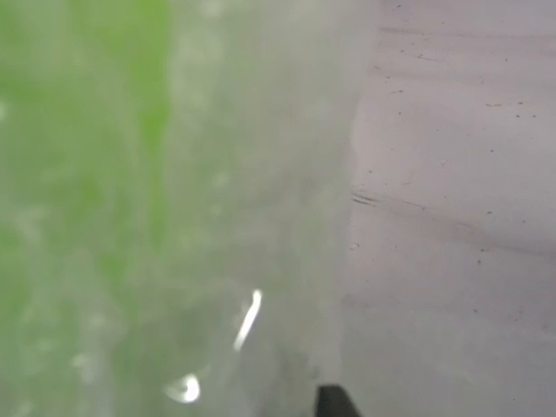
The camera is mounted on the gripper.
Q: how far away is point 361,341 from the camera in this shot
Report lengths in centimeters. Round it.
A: 19 cm
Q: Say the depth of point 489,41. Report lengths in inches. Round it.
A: 13 in
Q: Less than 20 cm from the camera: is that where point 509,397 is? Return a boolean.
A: True
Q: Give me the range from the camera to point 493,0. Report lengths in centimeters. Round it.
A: 36 cm
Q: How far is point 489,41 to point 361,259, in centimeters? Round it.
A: 20 cm
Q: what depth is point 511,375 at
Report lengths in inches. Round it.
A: 7 in
